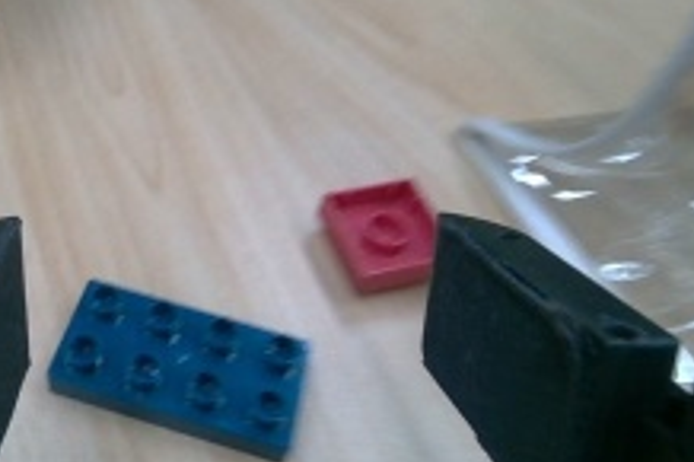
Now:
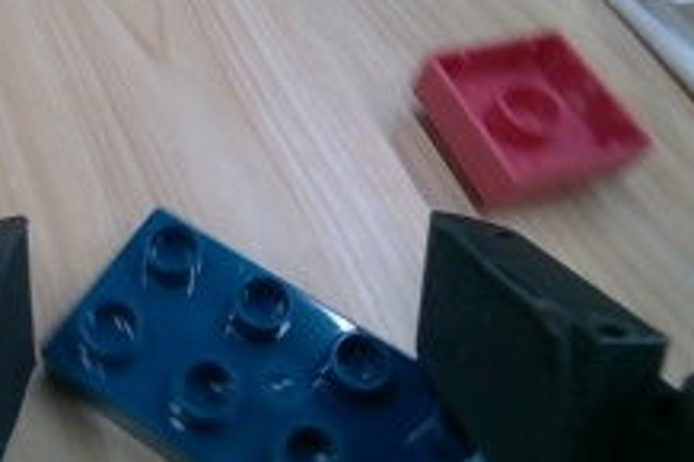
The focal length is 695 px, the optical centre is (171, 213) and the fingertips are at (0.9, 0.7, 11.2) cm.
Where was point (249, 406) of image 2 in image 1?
[169, 372]
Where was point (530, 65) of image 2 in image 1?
[392, 200]
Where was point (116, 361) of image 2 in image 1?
[88, 369]
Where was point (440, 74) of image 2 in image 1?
[332, 206]
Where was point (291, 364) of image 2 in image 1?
[188, 346]
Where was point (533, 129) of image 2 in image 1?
[386, 242]
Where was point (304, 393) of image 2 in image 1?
[197, 359]
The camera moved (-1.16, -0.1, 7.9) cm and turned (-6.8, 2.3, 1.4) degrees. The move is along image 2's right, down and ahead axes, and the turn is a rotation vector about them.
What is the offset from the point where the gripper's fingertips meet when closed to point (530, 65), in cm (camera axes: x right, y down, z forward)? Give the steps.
Match in image 1: (392, 200)
Lens distortion: small
With the camera's turn undone = (392, 200) rotated by (6.8, -2.3, -1.4) degrees = (362, 112)
Disparity in x = 362 - 530 = -168 px
Pixels from centre = 362 - 171 = 191 px
Depth = (focal length * move right - pixels from centre * move ahead) / disparity = (695 * (-1.16) - 191 * 7.9) / (-168) = (-806.2 - 1508.9) / (-168) = -2315.1 / (-168) = 13.8 cm
Right of the camera = (x - centre x) * depth / focal length = (530 - 171) * 13.8 / 695 = 7.1 cm
Down from the camera = (y - centre y) * depth / focal length = (65 - 213) * 13.8 / 695 = -2.9 cm
From the fingertips = (right, down, depth) - fingertips = (7.1, -2.9, 13.8) - (0.9, 0.7, 11.2) = (6.2, -3.6, 2.6) cm
Between the fingers? no
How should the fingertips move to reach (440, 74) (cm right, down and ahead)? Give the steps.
Match in image 1: (332, 206)
Lens distortion: small
With the camera's turn undone = (332, 206) rotated by (6.8, -2.3, -1.4) degrees = (303, 120)
Disparity in x = 303 - 440 = -137 px
Pixels from centre = 303 - 171 = 132 px
Depth = (focal length * move right - pixels from centre * move ahead) / disparity = (695 * (-1.16) - 132 * 7.9) / (-137) = (-806.2 - 1042.8) / (-137) = -1849 / (-137) = 13.5 cm
Right of the camera = (x - centre x) * depth / focal length = (440 - 171) * 13.5 / 695 = 5.2 cm
Down from the camera = (y - centre y) * depth / focal length = (74 - 213) * 13.5 / 695 = -2.7 cm
From the fingertips = (right, down, depth) - fingertips = (5.2, -2.7, 13.5) - (0.9, 0.7, 11.2) = (4.3, -3.4, 2.3) cm
Between the fingers? no
